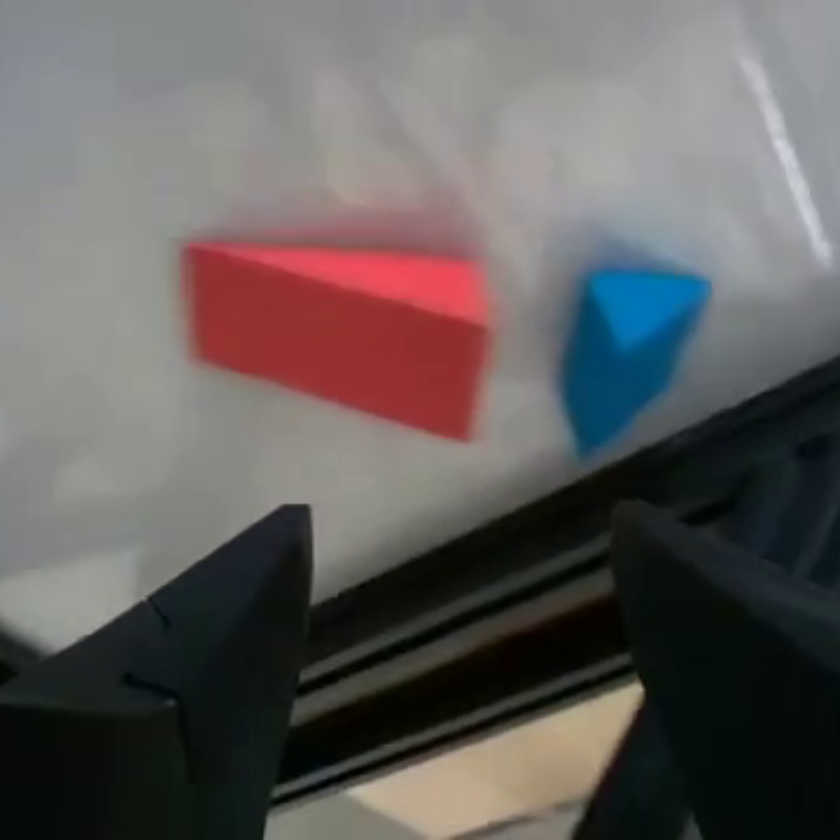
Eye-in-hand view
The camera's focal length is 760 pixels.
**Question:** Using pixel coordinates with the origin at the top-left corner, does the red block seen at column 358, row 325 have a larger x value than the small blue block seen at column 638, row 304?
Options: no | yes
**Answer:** no

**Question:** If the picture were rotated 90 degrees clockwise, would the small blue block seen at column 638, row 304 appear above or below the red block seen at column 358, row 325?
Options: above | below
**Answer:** below

